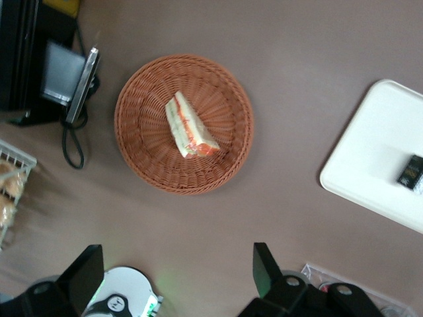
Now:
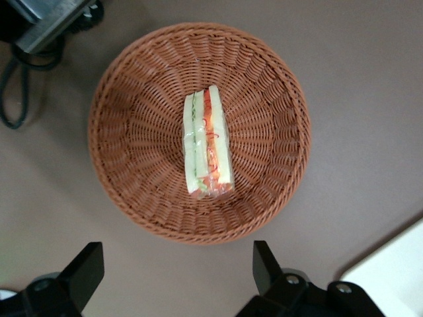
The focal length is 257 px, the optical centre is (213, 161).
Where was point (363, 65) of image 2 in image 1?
[265, 33]
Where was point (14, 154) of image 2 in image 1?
[87, 184]
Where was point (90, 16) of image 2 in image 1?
[93, 85]
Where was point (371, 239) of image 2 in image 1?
[328, 142]
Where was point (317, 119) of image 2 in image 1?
[252, 81]
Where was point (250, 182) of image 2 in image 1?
[228, 139]
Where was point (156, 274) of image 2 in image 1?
[200, 223]
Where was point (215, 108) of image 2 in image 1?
[182, 105]
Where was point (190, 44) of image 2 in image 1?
[153, 74]
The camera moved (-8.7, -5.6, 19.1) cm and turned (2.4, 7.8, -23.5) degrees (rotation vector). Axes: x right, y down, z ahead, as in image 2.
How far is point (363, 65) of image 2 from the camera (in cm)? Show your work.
Match in image 1: (265, 33)
Lens distortion: small
Corrected for the turn = (265, 33) rotated by (-2.4, -7.8, 23.5) degrees = (272, 72)
Shift in x = 272 - 363 = -91 px
Pixels from centre = 272 - 213 = 59 px
Depth = (focal length · move right - pixels from centre · move ahead) / shift = (257 · (-8.7) - 59 · 19.1) / (-91) = (-2235.9 - 1126.9) / (-91) = -3362.8 / (-91) = 37.0 cm
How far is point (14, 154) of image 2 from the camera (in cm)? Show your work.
Match in image 1: (87, 184)
Lens distortion: small
Corrected for the turn = (87, 184) rotated by (-2.4, -7.8, 23.5) degrees = (40, 133)
Shift in x = 40 - 14 = 26 px
Pixels from centre = 40 - 213 = -173 px
Depth = (focal length · move right - pixels from centre · move ahead) / shift = (257 · (-8.7) - (-173) · 19.1) / 26 = (-2235.9 - (-3304.3)) / 26 = 1068.4 / 26 = 41.1 cm
